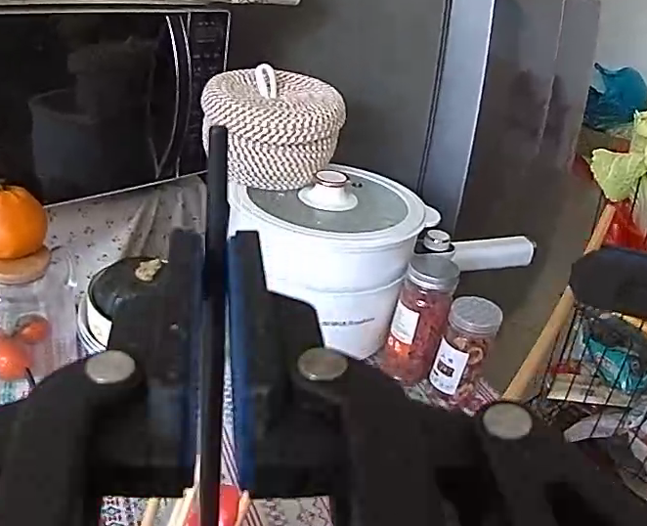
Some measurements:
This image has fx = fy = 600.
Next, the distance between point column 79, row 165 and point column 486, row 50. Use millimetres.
~559 millimetres
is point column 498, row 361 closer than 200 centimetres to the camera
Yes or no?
yes
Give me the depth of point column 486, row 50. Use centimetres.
~76.4 centimetres
